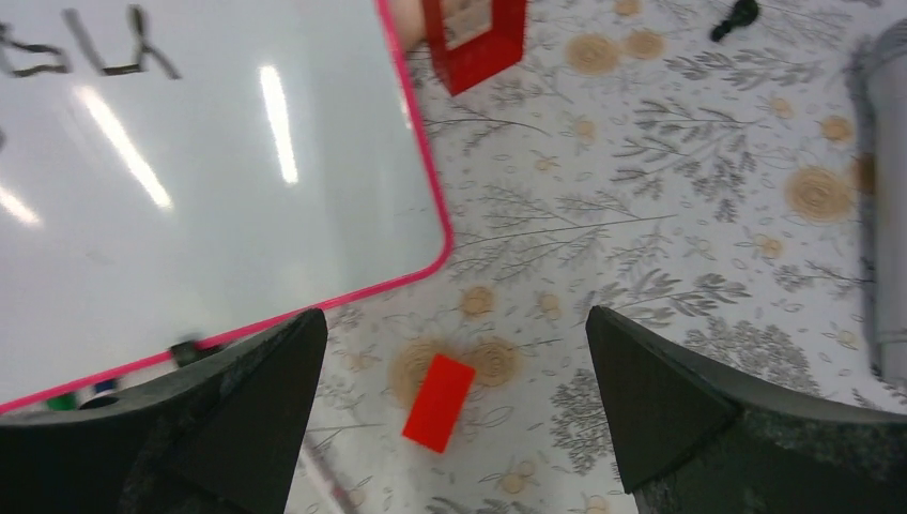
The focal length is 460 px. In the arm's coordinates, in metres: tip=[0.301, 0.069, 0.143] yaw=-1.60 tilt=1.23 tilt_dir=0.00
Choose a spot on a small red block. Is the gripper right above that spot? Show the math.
Small red block: pixel (439, 403)
Where the gripper would land: (476, 371)
Offset right in the picture ~ -0.020 m
Offset up in the picture ~ -0.019 m
Picture right, in the arm's axes = (cos(yaw), sin(yaw)) = (cos(-1.60), sin(-1.60)) = (-0.029, -1.000)
Picture up, in the arm's axes = (-sin(yaw), cos(yaw)) = (1.000, -0.029)
Move = offset right * picture right + offset up * picture up = -0.020 * (-0.029, -1.000) + (-0.019) * (1.000, -0.029) = (-0.018, 0.021) m
Target = tip + move = (0.301, 0.069) + (-0.018, 0.021) = (0.283, 0.090) m
Distance to move = sqrt((-0.018)**2 + 0.021**2) = 0.028 m
Lined up (within 0.02 m)? 0.028 >= 0.02, so no
